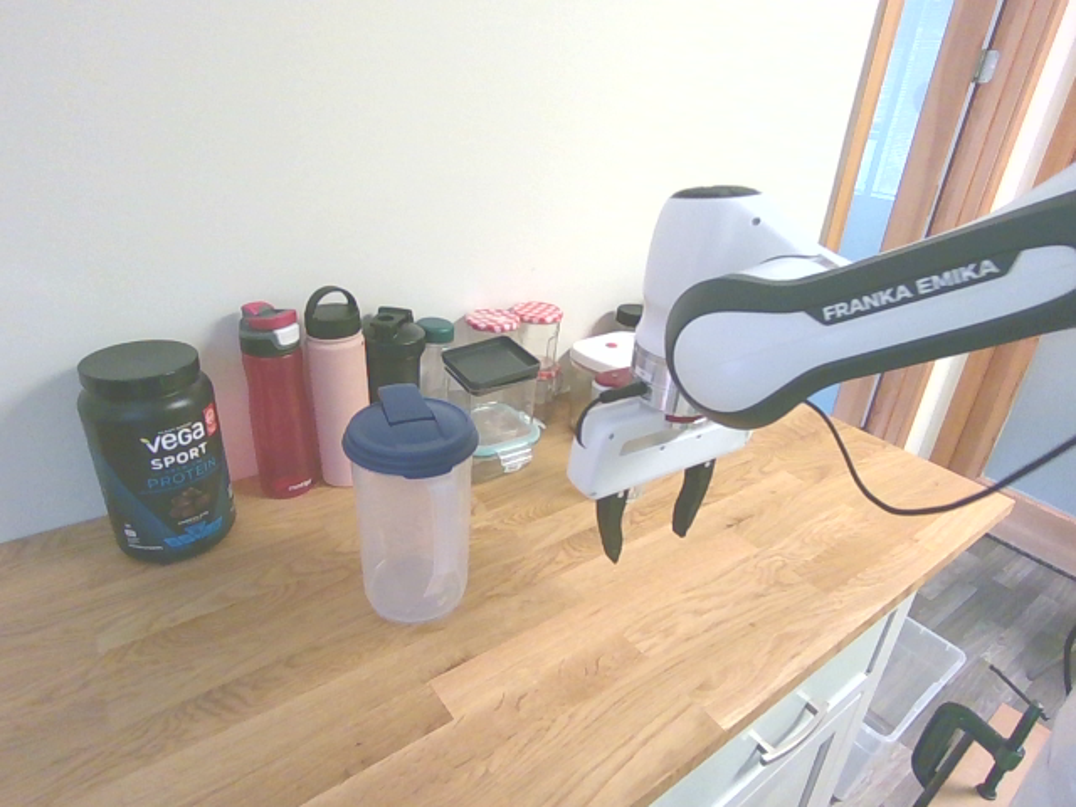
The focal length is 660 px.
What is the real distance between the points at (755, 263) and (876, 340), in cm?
14.4
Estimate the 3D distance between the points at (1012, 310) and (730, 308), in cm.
13.7
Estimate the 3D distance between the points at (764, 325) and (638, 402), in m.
0.184
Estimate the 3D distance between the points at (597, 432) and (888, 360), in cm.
23.1
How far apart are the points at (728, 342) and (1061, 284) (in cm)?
15.8
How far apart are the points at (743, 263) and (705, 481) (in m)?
0.244
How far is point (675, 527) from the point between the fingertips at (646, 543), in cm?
4.0
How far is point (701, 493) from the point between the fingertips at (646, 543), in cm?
7.5
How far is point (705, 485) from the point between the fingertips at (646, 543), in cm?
8.4
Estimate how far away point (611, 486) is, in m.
0.561
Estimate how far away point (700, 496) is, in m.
0.653
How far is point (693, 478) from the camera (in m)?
0.640
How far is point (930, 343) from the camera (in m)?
0.342
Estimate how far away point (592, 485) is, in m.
0.547
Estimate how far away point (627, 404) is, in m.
0.548
